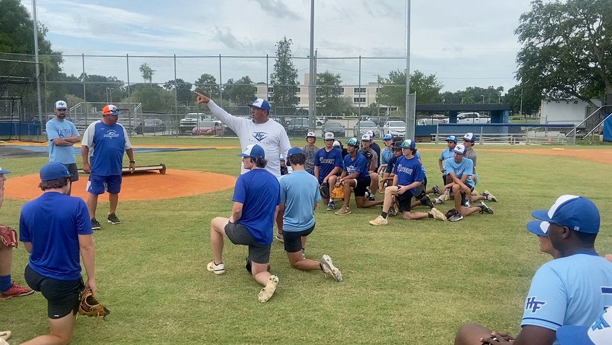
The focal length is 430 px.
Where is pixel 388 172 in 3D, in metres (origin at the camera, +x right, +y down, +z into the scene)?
(1.80, 0.01, 9.41)

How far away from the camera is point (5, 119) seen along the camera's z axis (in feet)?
84.6

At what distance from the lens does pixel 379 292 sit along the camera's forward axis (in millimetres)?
4520

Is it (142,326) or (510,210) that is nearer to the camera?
(142,326)

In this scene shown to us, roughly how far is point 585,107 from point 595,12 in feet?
50.4

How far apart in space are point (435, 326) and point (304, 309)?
3.92 feet

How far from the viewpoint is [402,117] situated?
24781 millimetres

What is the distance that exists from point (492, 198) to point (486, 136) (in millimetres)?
25848

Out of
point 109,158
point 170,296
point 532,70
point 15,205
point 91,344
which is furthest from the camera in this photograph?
point 532,70

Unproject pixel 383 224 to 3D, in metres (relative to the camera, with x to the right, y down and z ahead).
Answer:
(1.33, 0.90, 7.43)

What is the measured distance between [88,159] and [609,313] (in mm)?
7188

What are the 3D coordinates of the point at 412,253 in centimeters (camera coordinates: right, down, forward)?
(146, 110, 589)

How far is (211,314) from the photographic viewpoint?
3990 millimetres

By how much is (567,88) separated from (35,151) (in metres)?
45.8

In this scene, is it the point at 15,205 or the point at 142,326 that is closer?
the point at 142,326

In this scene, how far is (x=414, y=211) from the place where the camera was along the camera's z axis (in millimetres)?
8336

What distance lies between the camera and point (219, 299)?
434 cm

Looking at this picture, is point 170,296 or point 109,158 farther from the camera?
point 109,158

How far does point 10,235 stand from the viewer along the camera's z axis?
4.17 metres

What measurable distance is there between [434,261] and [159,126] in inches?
1034

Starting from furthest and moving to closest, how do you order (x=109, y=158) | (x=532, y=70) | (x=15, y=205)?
(x=532, y=70)
(x=15, y=205)
(x=109, y=158)

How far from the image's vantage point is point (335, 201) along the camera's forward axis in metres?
9.48

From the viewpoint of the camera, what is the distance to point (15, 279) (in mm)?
4824
